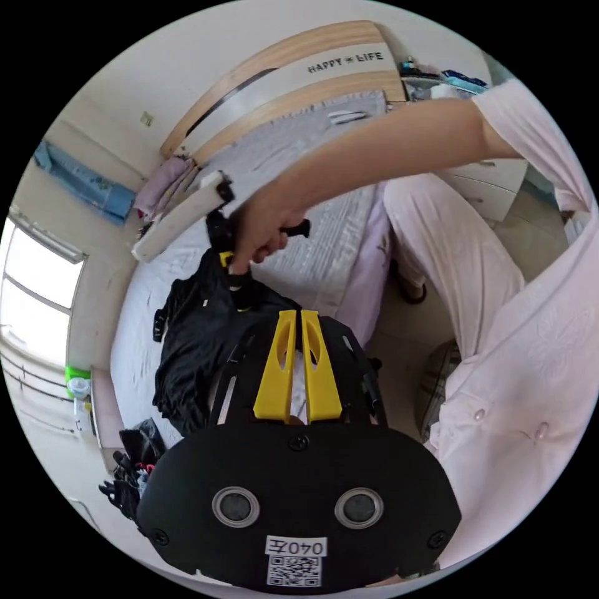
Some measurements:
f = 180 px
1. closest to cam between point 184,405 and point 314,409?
point 314,409
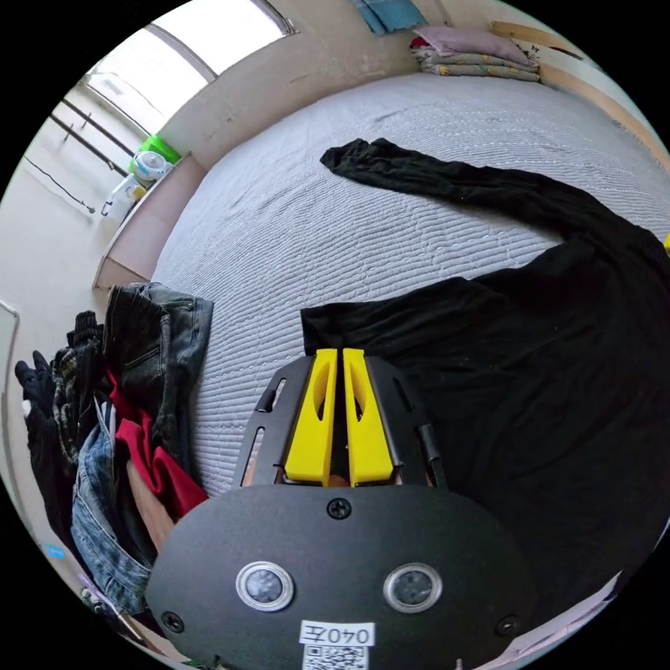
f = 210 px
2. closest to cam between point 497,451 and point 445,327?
point 497,451
